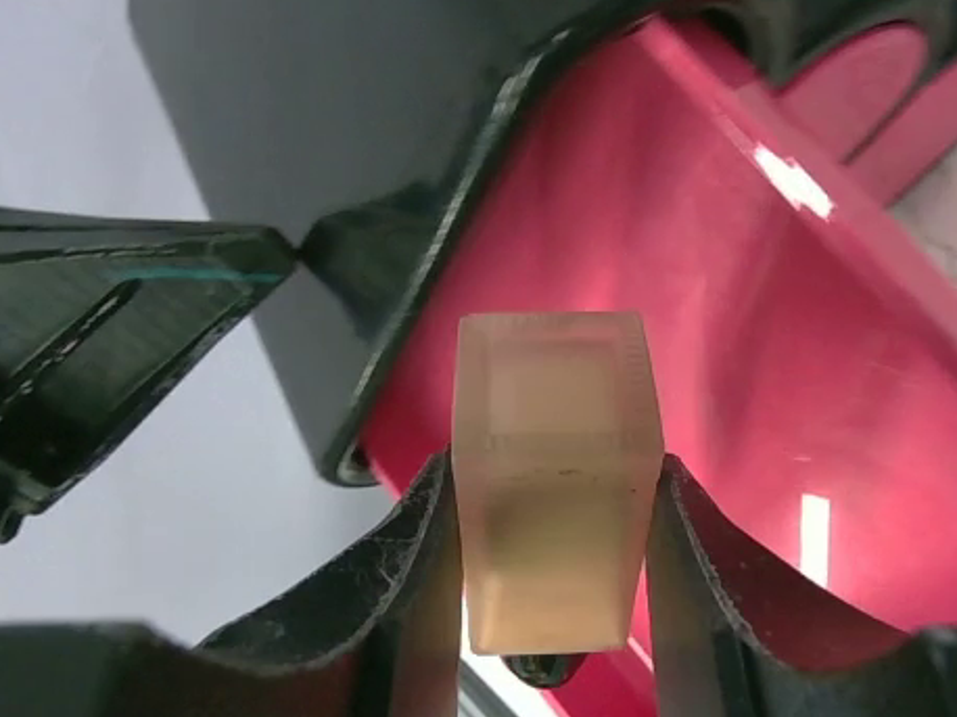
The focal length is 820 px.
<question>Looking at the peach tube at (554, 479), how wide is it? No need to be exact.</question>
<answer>roughly 0.03m</answer>
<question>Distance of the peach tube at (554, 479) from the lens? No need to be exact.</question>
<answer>roughly 0.12m</answer>
